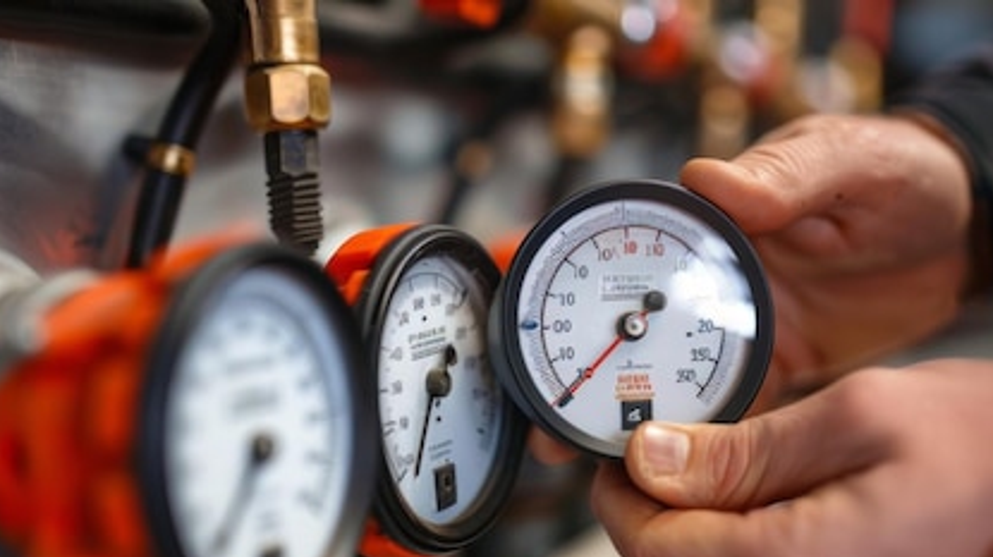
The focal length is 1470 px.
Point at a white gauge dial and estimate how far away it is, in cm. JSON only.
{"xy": [266, 448], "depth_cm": 33.2}
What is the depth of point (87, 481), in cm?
30.4
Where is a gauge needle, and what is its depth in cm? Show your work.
Pixel: (436, 393)
Edges: (415, 476), (448, 345)
Size in pixels = √((448 − 415)² + (476 − 345)²) = 135 px
Physical size ≈ 4.0 cm
Depth = focal length × physical size ÷ size in pixels = 1470 × 4.0 ÷ 135 = 43.6 cm
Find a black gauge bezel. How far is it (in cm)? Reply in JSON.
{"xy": [154, 431], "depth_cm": 29.5}
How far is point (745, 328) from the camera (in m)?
0.458
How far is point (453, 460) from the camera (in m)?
0.448
